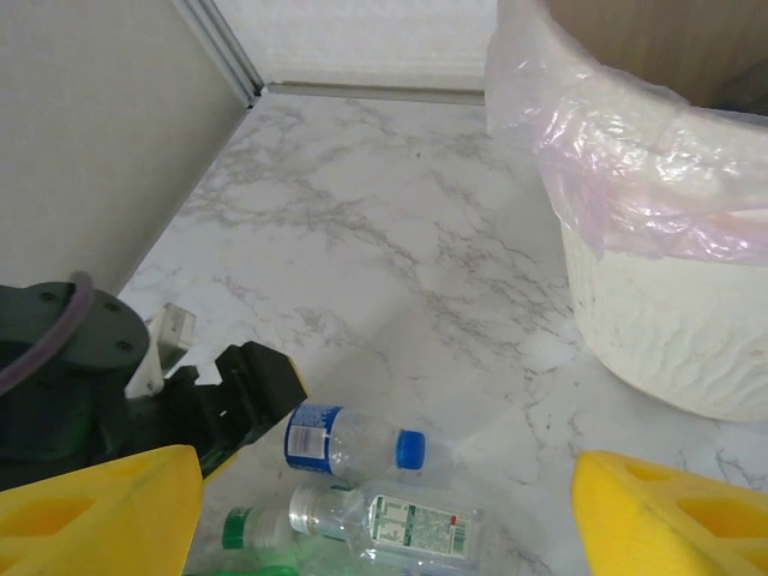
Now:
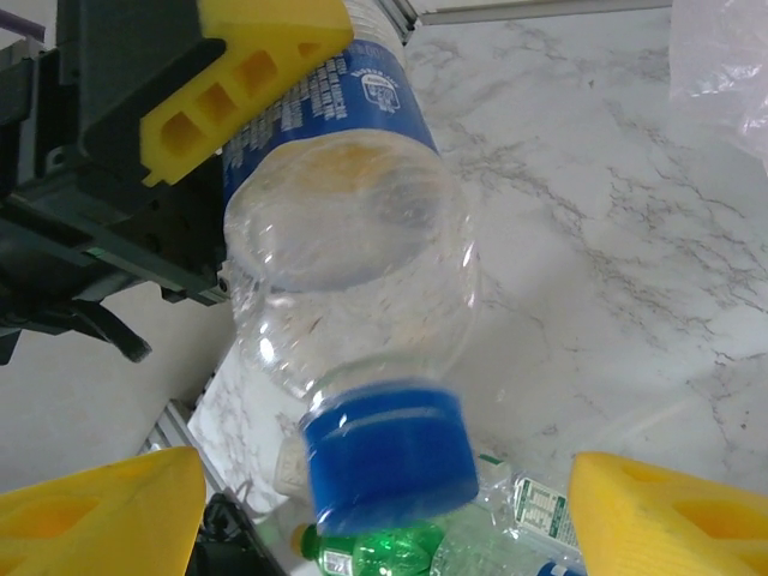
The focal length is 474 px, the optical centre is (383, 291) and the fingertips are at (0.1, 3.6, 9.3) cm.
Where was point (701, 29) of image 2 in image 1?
[504, 82]
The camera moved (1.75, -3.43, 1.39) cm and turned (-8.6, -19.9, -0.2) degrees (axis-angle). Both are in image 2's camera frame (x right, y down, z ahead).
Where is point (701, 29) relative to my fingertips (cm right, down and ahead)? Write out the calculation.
Match in image 1: (504, 82)
Lens distortion: small
With the camera's turn undone = (504, 82) rotated by (8.6, 19.9, 0.2) degrees = (730, -59)
Disparity in y = -59 - 29 = -88 px
Pixels from centre = -59 - 291 = -350 px
Depth = (focal length * move down - pixels from centre * move ahead) / disparity = (474 * (-3.43) - (-350) * 1.39) / (-88) = (-1625.82 - (-486.5)) / (-88) = -1139.32 / (-88) = 12.9 cm
Right of the camera = (x - centre x) * depth / focal length = (701 - 383) * 12.9 / 474 = 8.7 cm
Down from the camera = (y - centre y) * depth / focal length = (29 - 291) * 12.9 / 474 = -7.1 cm
From the fingertips = (right, down, depth) - fingertips = (8.7, -7.1, 12.9) - (0.1, 3.6, 9.3) = (8.6, -10.7, 3.6) cm
Is that point where the fingertips would close? no
